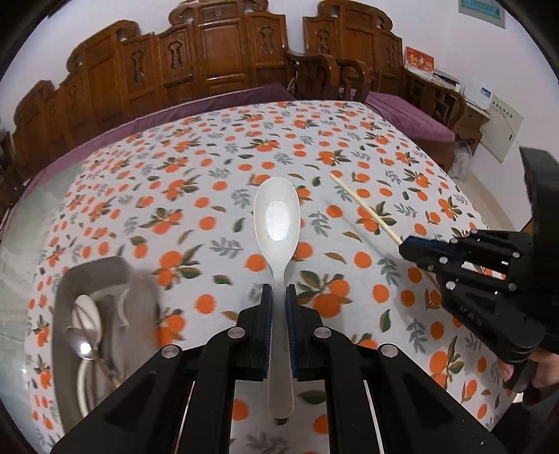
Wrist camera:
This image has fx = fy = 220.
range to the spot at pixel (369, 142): 37.8 centimeters
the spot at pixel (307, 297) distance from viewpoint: 19.9 centimeters
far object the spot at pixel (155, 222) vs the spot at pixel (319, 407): the spot at pixel (155, 222)
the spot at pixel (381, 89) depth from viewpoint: 102.2 centimeters
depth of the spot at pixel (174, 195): 28.4 centimeters
